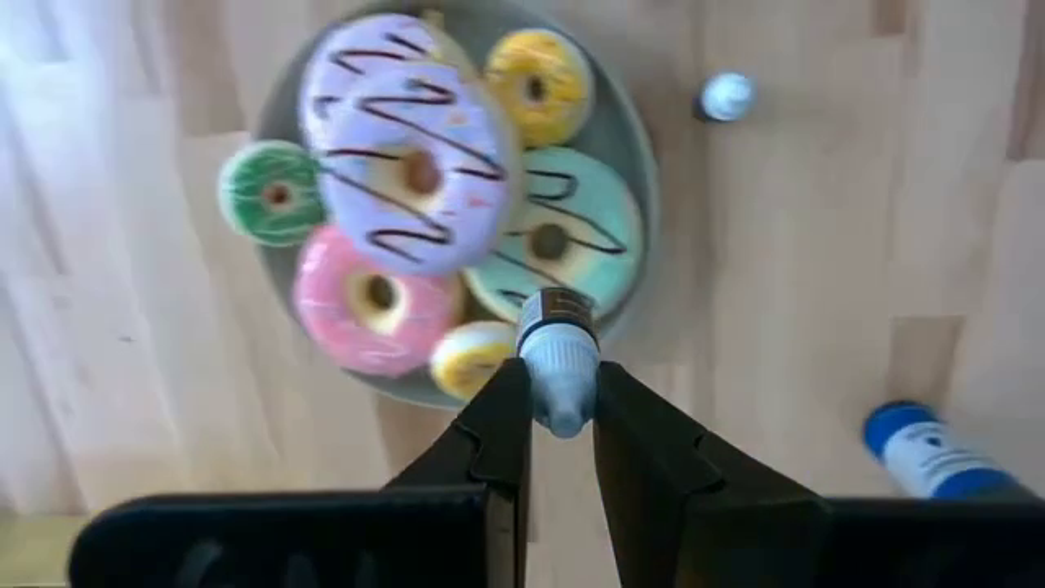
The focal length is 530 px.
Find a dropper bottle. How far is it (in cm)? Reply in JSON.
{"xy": [559, 358], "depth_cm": 10.2}
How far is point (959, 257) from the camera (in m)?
0.239
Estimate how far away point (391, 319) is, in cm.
25.6
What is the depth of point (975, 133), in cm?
22.5
